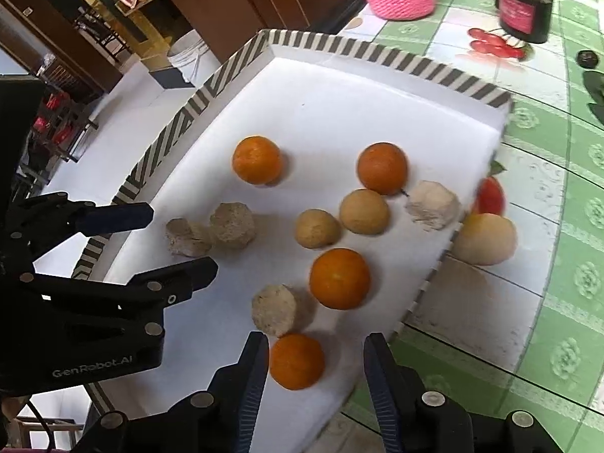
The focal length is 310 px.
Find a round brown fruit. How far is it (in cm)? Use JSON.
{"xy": [381, 167], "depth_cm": 16.2}
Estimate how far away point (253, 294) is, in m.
0.190
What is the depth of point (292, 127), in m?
0.221
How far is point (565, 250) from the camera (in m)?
0.140
